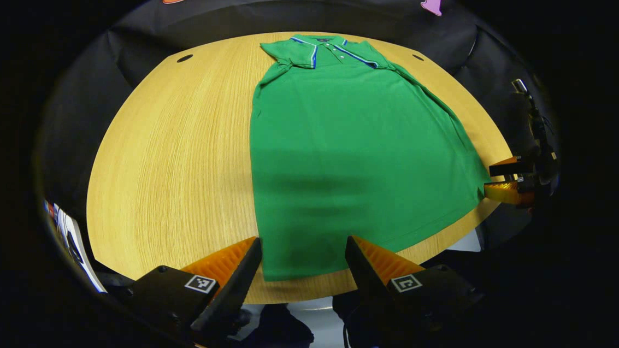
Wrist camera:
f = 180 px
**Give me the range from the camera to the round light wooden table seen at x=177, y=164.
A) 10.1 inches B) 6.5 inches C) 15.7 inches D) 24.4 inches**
B)

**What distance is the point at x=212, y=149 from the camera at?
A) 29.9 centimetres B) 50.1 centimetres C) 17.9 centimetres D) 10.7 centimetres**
C)

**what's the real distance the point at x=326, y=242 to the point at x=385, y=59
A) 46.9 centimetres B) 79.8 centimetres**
A)

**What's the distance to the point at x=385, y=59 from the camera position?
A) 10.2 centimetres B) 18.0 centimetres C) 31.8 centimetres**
C)

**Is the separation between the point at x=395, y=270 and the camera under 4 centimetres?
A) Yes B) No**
B)

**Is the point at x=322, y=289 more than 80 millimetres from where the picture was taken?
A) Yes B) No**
A)

